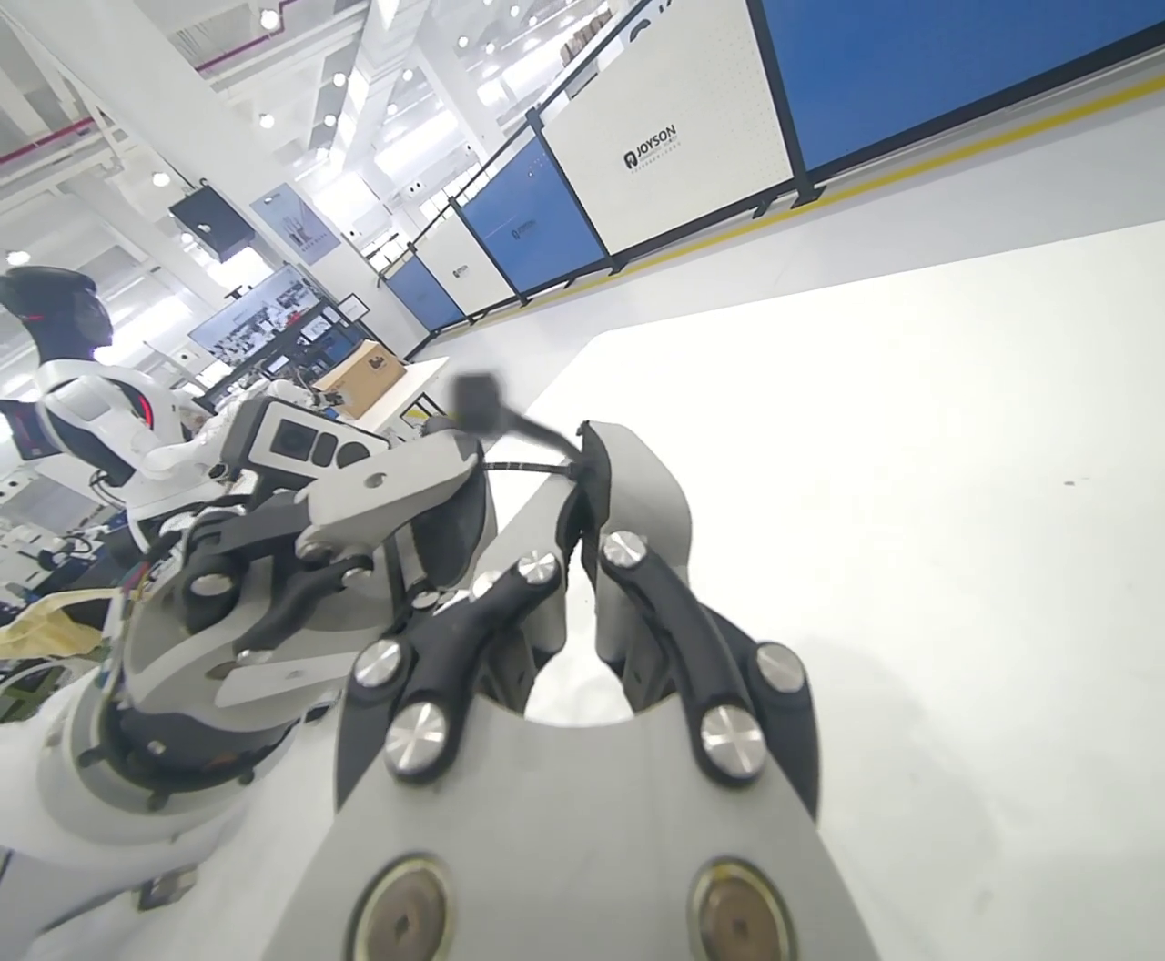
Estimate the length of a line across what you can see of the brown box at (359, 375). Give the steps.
Physical size ~ 17.7 cm
Opposite edges: (345, 360), (380, 396)
Apparent size = sqrt((380 - 345)**2 + (396 - 360)**2) = 50 px
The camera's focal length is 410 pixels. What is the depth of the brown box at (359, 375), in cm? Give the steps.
Distance from the camera = focal length * physical size / apparent size = 410 * 17.7 / 50 = 145.1 cm
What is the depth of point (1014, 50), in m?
1.42
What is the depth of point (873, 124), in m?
1.75
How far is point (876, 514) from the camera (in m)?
0.24
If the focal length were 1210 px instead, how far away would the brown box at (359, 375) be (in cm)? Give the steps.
Distance from the camera = focal length * physical size / apparent size = 1210 * 17.7 / 50 = 428.3 cm
